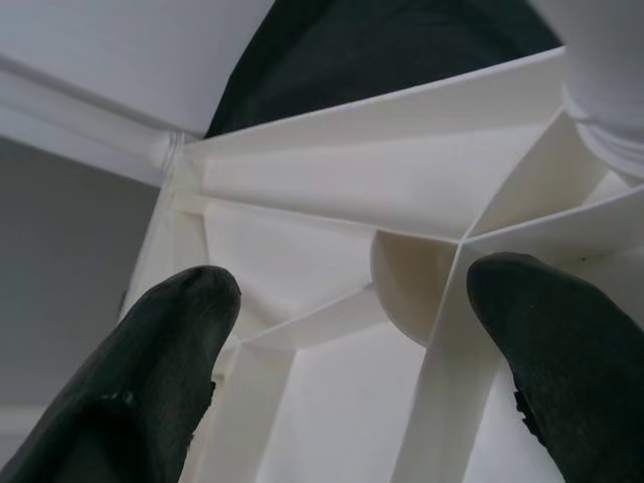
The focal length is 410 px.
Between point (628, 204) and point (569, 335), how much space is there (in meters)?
0.038

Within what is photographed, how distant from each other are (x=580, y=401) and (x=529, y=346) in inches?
0.52

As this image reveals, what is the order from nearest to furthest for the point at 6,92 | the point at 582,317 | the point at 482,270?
1. the point at 582,317
2. the point at 482,270
3. the point at 6,92

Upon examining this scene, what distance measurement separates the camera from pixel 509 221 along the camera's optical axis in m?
0.110

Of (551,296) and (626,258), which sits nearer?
(551,296)

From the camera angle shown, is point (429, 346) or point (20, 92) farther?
point (20, 92)

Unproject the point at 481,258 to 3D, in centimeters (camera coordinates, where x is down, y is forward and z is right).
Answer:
(0.5, 9.8, 3.8)

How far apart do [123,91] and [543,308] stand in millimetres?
476

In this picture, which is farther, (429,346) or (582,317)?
(429,346)

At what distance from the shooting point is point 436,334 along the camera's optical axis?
4.25 inches

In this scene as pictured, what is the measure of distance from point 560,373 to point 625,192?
0.143ft

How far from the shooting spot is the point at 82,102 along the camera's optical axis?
43.7 cm

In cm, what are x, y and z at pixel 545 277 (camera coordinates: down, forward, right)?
(0.8, 7.9, 4.4)

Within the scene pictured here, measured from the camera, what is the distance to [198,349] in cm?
8.0

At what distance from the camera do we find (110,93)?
43.6 cm

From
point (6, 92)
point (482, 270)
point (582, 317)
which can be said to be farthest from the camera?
point (6, 92)

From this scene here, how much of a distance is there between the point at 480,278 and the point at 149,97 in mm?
451

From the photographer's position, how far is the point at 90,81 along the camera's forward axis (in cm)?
42.4

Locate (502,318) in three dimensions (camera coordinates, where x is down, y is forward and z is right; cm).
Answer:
(1.7, 8.6, 3.8)

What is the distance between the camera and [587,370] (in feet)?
0.210

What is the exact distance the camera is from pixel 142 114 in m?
0.458

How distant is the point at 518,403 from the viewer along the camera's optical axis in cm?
10.1

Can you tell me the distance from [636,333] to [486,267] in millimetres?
34
